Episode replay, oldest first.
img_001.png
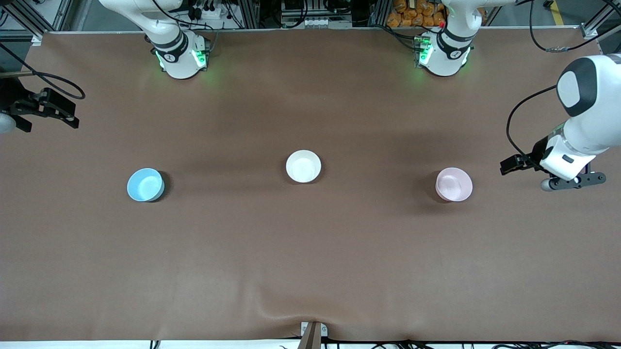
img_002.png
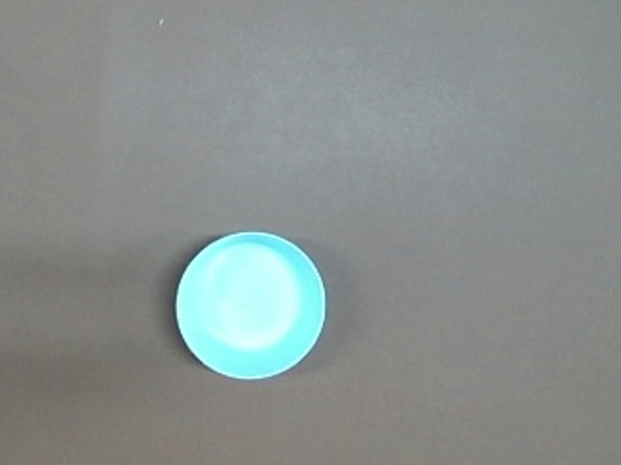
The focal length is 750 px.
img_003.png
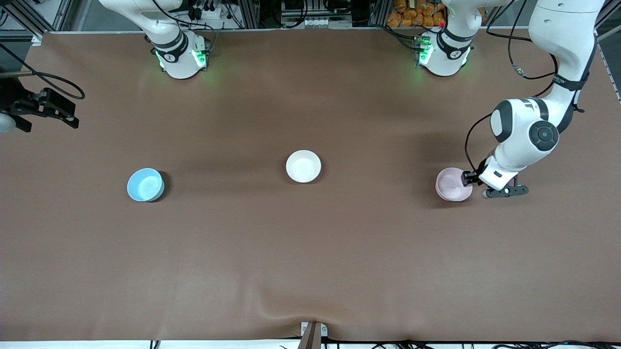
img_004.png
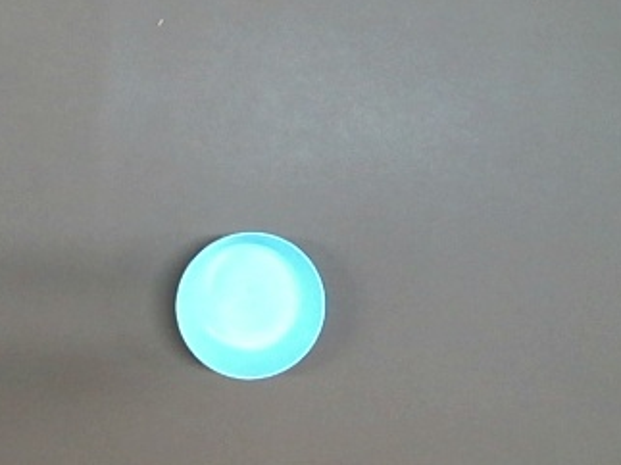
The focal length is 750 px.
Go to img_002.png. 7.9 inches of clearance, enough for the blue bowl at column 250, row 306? yes
